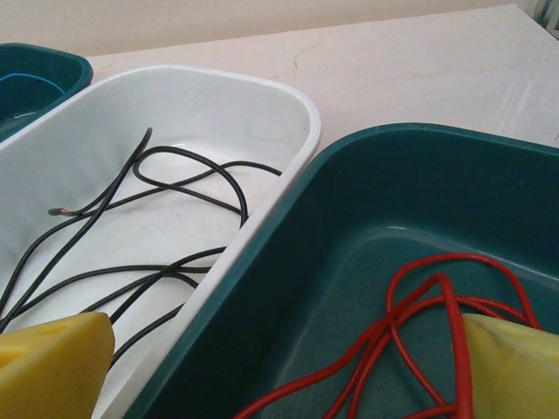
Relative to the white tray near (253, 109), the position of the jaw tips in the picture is lower.
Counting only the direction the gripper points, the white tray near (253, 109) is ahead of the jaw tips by 15.1 cm.
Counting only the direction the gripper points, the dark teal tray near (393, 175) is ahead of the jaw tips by 9.4 cm.
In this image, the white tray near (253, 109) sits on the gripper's left.
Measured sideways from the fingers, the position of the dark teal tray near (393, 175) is 5.6 cm right.
